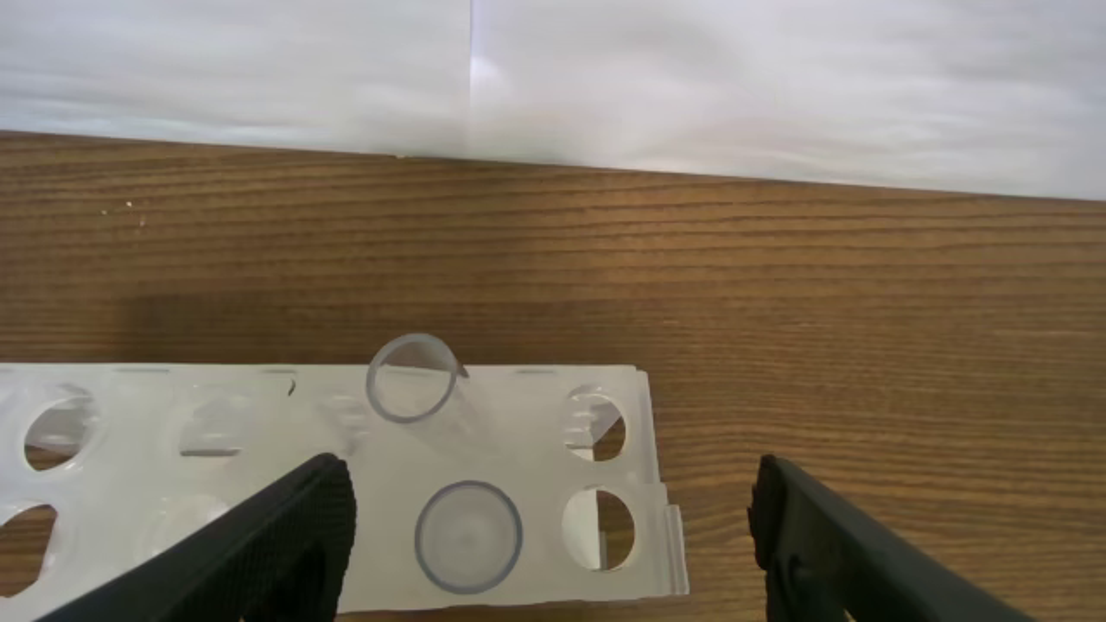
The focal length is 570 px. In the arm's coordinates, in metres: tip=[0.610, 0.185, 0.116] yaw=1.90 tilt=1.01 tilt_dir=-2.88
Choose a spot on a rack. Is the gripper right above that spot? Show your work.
Rack: at (517, 453)
Spot straight below the gripper: (533, 523)
Offset right in the picture: about -0.005 m
Offset up in the picture: about 0.016 m
Picture right, in the arm's axes = (cos(yaw), sin(yaw)) = (cos(1.90), sin(1.90)) = (-0.323, 0.946)
Picture up, in the arm's axes = (-sin(yaw), cos(yaw)) = (-0.946, -0.323)
Move = offset right * picture right + offset up * picture up = -0.005 * (-0.323, 0.946) + 0.016 * (-0.946, -0.323) = (-0.014, -0.010) m
New position = tip + move = (0.610, 0.185) + (-0.014, -0.010) = (0.596, 0.175) m
Length of the move = sqrt((-0.014)^2 + (-0.010)^2) = 0.017 m
Lined up (within 0.02 m)? 0.017 < 0.02, so yes
